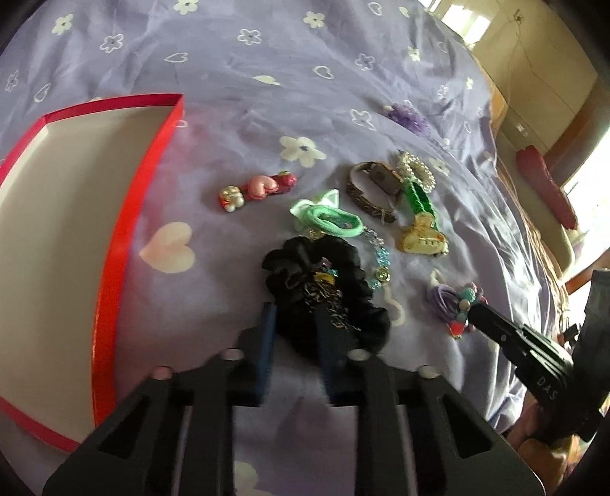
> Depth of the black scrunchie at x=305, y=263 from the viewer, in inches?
5.2
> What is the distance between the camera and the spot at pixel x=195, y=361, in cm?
10.1
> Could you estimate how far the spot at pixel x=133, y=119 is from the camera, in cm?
17.6
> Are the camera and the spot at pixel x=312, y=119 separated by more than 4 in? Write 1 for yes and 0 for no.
1
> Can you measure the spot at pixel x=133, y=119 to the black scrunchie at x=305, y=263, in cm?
23.3
